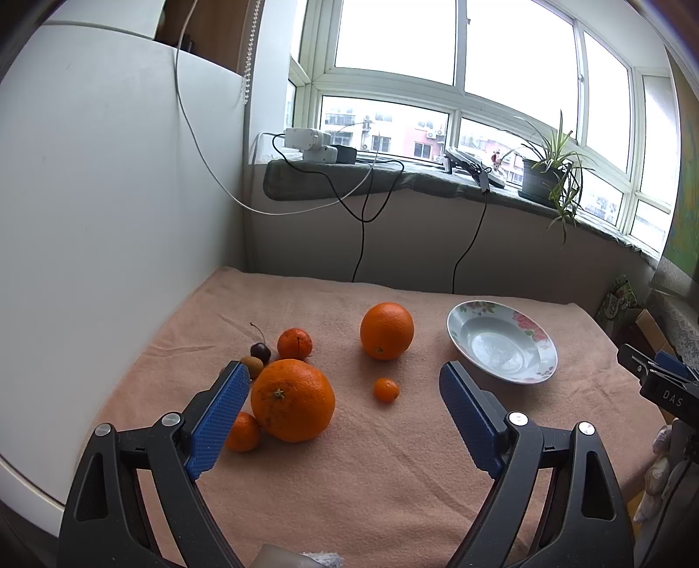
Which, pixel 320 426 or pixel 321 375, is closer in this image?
pixel 320 426

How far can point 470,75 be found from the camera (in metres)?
0.921

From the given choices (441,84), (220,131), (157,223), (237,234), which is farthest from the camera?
(441,84)

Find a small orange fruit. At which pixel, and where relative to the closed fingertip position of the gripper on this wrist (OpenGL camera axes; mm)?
(243, 431), offset (-83, -81, -57)

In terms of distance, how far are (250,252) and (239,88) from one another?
1.242ft

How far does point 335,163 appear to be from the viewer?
21.37 inches

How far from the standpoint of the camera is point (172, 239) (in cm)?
31.4

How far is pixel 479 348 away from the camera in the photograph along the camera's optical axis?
33.7 cm

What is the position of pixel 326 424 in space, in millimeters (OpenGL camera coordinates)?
(-15, -114, -208)

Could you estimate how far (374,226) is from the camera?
21.87 inches

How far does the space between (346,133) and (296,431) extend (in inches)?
51.49

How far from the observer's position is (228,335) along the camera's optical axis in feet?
1.071

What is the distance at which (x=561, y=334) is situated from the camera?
375 millimetres

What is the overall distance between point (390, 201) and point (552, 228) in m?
0.449

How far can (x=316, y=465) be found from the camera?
0.193 m

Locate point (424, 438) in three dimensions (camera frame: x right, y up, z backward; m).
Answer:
(0.077, -0.141, -0.221)

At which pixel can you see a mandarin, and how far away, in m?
(295, 344), 0.292 m

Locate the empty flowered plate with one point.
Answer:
(503, 343)

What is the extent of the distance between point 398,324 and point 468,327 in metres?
0.142

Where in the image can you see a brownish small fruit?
(252, 364)

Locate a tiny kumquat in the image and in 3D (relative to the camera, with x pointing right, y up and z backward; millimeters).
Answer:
(385,390), at (43, -101, -258)

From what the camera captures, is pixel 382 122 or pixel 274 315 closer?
pixel 274 315

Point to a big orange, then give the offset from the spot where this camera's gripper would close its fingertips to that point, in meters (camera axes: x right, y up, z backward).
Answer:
[293, 400], offset (-0.040, -0.051, -0.066)
